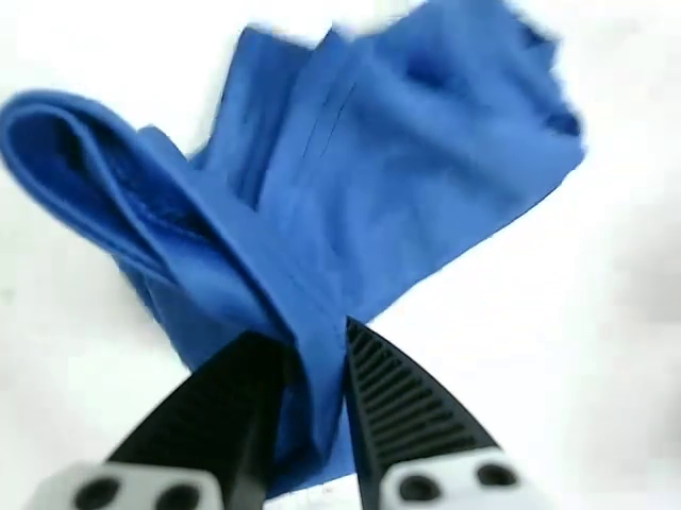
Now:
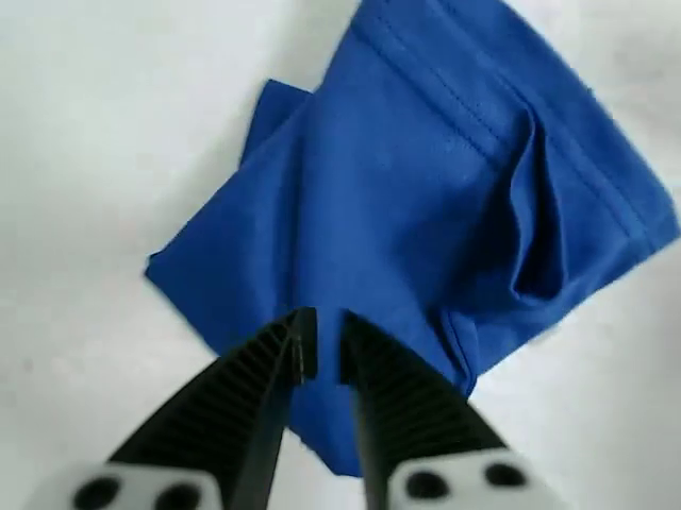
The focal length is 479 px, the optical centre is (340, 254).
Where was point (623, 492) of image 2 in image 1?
[577, 443]
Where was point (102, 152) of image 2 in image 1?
[85, 73]
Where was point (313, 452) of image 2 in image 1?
hidden
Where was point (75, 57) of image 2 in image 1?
out of view
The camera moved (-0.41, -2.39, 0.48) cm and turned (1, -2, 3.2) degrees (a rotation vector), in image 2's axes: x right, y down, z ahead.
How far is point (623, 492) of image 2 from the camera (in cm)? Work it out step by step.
Same point in image 1: (577, 443)
Lens distortion: small
With the camera's turn undone = (577, 443) rotated by (-1, 2, -3.2) degrees = (611, 442)
Disparity in y = 442 - 492 = -50 px
Pixels from centre = 442 - 254 = 188 px
Depth = (focal length * move down - pixels from centre * move ahead) / disparity = (479 * (-2.39) - 188 * 0.48) / (-50) = (-1144.81 - 90.24) / (-50) = -1235.05 / (-50) = 24.7 cm
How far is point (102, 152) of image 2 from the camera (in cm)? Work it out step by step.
Same point in image 1: (85, 73)
Lens distortion: small
With the camera's turn undone = (85, 73) rotated by (-1, 2, -3.2) degrees = (98, 99)
Disparity in y = 99 - 152 = -53 px
Pixels from centre = 99 - 254 = -155 px
Depth = (focal length * move down - pixels from centre * move ahead) / disparity = (479 * (-2.39) - (-155) * 0.48) / (-53) = (-1144.81 - (-74.4)) / (-53) = -1070.41 / (-53) = 20.2 cm
